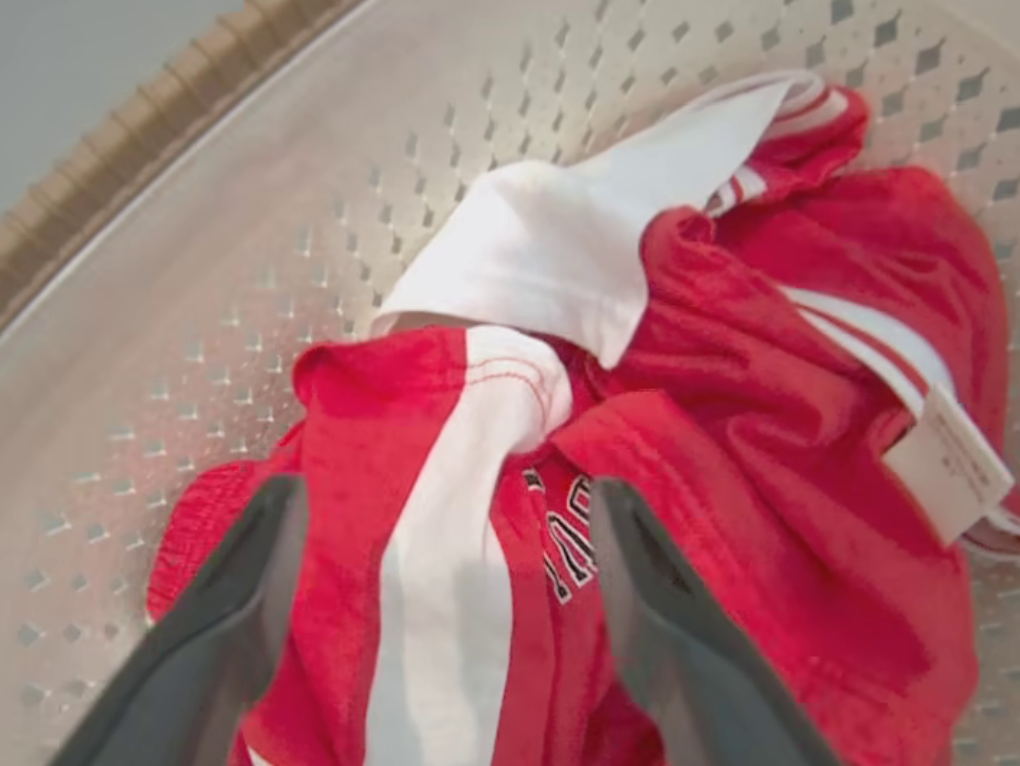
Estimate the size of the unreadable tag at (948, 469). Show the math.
Real size ≈ 2.5 cm
Edges: (915, 424), (982, 516)
Apparent size = √((982 - 915)² + (516 - 424)²) = 114 px
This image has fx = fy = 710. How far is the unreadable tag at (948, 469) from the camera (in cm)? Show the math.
Depth = focal length · real size / apparent size = 710 · 2.5 / 114 = 15.6 cm
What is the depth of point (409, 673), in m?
0.18
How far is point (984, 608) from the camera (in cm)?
21.8
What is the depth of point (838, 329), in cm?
17.7
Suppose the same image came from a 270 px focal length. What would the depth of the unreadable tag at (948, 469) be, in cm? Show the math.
Depth = focal length · real size / apparent size = 270 · 2.5 / 114 = 5.9 cm
